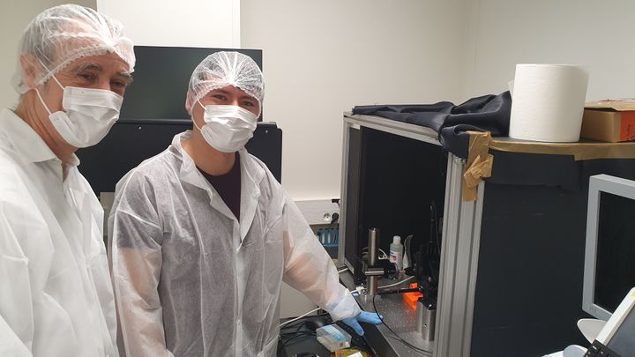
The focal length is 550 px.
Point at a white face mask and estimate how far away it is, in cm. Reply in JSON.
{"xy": [85, 115], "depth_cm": 116.6}
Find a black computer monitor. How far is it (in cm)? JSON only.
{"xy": [154, 142], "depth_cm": 166.6}
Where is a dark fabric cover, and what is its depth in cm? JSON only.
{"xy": [451, 118], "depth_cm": 133.8}
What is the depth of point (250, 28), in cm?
238.5
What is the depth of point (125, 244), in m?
1.412
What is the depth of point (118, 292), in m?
1.394
